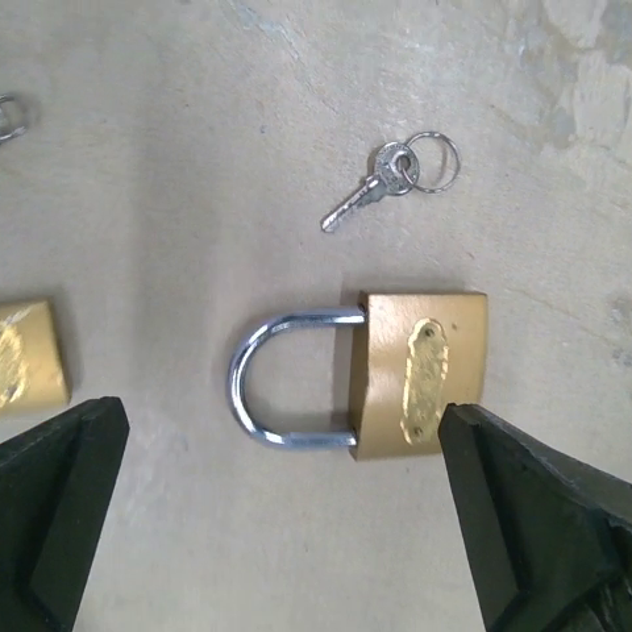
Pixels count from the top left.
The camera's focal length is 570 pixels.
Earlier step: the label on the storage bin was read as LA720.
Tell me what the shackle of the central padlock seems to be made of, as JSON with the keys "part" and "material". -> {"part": "shackle", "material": "metal"}
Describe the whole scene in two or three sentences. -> A gold-coloured padlock with a silver shackle lies on a plain grey surface, with a small silver key on a ring above it. Part of another gold-coloured block and a bit of a metal ring are cut off at the left edge. Two dark gripper fingers reach in from the lower corners.
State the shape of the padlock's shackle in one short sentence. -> The shackle is U-shaped.
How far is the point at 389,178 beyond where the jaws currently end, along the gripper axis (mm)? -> 100
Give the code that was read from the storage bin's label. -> LA720
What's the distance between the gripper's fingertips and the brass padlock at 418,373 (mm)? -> 84
